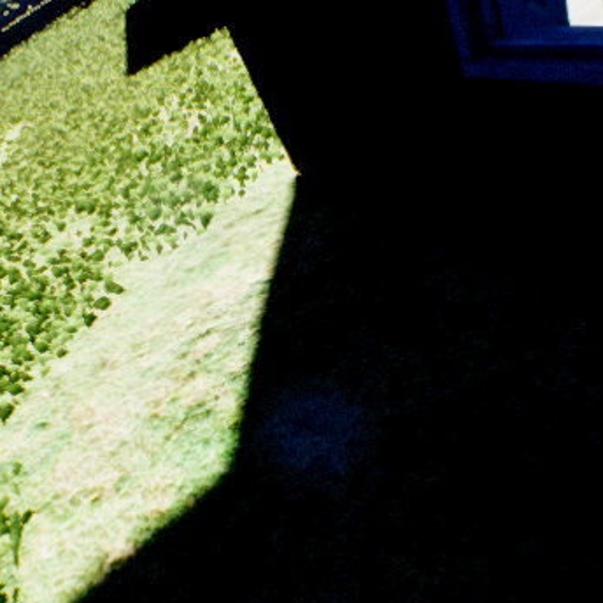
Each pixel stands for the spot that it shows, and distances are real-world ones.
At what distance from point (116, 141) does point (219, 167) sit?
2.55 m

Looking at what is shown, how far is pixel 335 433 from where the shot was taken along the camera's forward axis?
8.00 feet

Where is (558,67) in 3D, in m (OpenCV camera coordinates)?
(0.84, -0.78, 2.00)

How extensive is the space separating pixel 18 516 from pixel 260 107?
4.34 meters

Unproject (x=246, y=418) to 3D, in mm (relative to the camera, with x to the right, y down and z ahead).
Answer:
(-281, 566, 2699)

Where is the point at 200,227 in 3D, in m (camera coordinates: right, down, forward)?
(-0.78, -0.56, 4.18)

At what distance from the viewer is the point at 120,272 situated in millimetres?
4337

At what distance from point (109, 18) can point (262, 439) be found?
18.4m

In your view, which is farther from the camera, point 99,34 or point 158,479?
point 99,34

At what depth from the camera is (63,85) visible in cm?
1152

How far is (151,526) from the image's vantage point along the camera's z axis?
8.01 feet

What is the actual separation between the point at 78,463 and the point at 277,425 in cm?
119

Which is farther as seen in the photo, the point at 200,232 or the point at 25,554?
the point at 200,232

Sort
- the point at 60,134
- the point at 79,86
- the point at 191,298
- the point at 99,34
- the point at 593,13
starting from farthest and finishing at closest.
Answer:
the point at 99,34
the point at 79,86
the point at 60,134
the point at 593,13
the point at 191,298

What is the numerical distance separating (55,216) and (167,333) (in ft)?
10.2

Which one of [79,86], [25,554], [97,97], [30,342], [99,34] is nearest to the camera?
[25,554]

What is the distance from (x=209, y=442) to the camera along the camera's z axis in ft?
8.77

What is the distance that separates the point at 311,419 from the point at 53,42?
21203mm

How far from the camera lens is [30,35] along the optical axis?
2377 cm

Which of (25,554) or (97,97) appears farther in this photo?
(97,97)

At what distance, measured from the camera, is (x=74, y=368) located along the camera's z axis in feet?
11.8

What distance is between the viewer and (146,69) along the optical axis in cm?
904

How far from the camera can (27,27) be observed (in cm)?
2614
